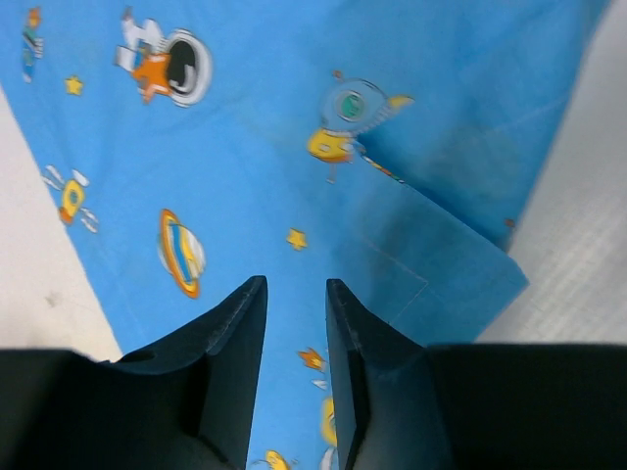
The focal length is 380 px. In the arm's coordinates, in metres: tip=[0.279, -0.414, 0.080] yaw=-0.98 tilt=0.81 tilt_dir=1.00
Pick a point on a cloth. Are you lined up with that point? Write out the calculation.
Cloth: at (222, 142)
Going straight down, the gripper lands at: (341, 258)
Error right in the picture ≈ -0.072 m
Error up in the picture ≈ 0.061 m
Picture right, in the arm's axes = (cos(yaw), sin(yaw)) = (cos(-0.98), sin(-0.98)) = (0.557, -0.830)
Picture up, in the arm's axes = (-sin(yaw), cos(yaw)) = (0.830, 0.557)
Move = error right × picture right + error up × picture up = -0.072 × (0.557, -0.830) + 0.061 × (0.830, 0.557) = (0.011, 0.094) m
Target = tip + move = (0.279, -0.414) + (0.011, 0.094) = (0.290, -0.320) m
Length of the move = √(0.011² + 0.094²) = 0.095 m
Lined up (within 0.02 m)? 0.095 ≥ 0.02, so no
